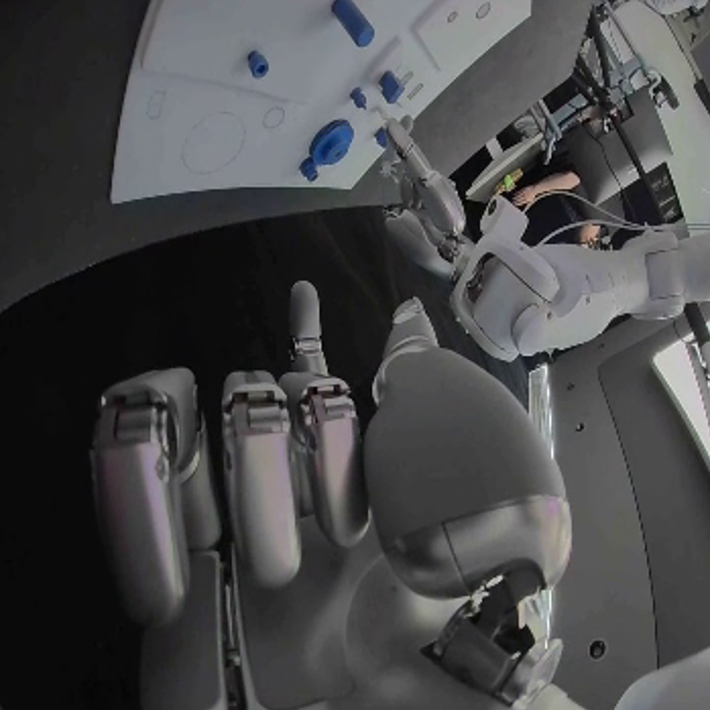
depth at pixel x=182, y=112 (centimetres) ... 15.5
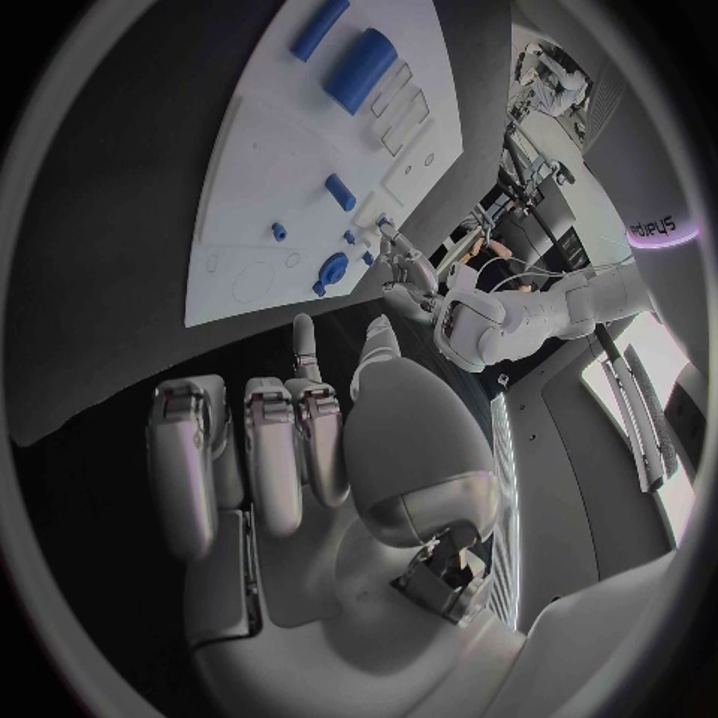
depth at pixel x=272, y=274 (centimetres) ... 26.1
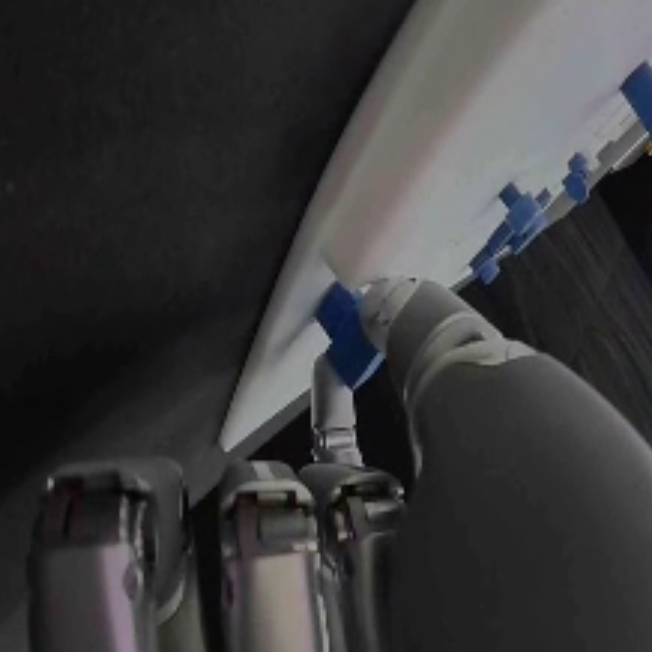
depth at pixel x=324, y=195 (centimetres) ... 9.8
